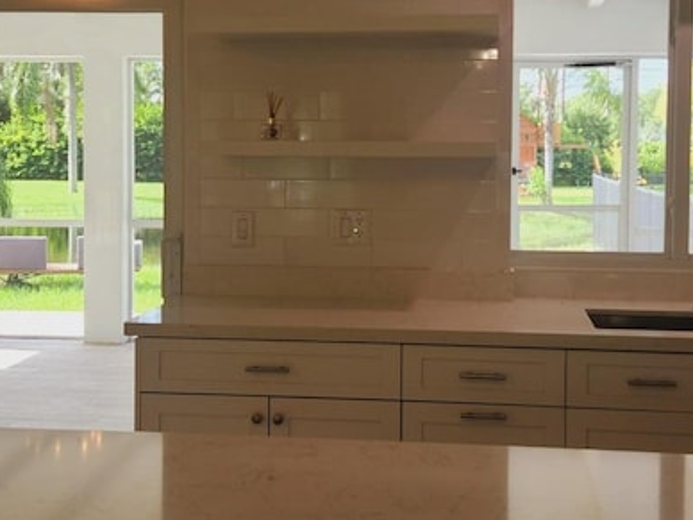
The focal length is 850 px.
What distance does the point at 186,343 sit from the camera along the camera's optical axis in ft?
7.87

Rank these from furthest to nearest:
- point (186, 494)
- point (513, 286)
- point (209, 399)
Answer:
point (513, 286) → point (209, 399) → point (186, 494)

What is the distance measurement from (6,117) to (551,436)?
85.3 inches

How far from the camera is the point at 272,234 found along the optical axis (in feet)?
9.68

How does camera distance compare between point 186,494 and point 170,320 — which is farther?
point 170,320

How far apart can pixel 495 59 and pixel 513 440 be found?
1255 millimetres

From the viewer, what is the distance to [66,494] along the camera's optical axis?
1.03 m

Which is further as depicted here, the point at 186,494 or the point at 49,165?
the point at 49,165

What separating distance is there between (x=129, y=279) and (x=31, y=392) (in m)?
0.59

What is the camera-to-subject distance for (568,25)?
4322 mm

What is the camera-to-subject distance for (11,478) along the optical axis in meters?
1.08

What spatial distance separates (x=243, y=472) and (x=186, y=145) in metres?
2.01

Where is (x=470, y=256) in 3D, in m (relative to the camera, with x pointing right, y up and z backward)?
(0.42, 0.01, -2.91)

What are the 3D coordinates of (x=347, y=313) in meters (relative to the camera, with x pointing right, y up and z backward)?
(0.00, -0.16, -2.58)

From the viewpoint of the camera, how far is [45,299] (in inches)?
125

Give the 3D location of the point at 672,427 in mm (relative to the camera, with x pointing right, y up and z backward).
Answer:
(872, -447, -2314)

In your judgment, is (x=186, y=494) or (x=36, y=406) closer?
(x=186, y=494)

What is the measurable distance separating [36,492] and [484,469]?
1.85ft

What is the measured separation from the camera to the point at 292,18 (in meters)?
2.67

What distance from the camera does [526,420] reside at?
2344 mm

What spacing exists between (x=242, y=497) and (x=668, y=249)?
2348 mm

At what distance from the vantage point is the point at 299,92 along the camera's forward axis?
2.89 meters

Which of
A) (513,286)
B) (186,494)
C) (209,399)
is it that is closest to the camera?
(186,494)
